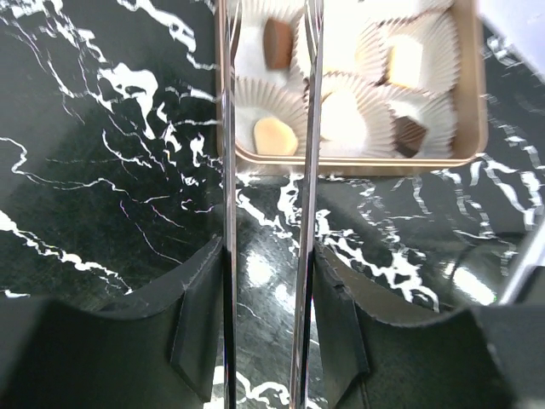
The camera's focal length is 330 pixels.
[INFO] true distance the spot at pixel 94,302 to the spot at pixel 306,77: 21.6 cm
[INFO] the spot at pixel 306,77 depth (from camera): 23.8 cm
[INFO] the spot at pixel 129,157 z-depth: 23.4 cm
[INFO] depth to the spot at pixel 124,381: 5.4 cm
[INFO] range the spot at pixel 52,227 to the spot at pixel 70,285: 4.1 cm
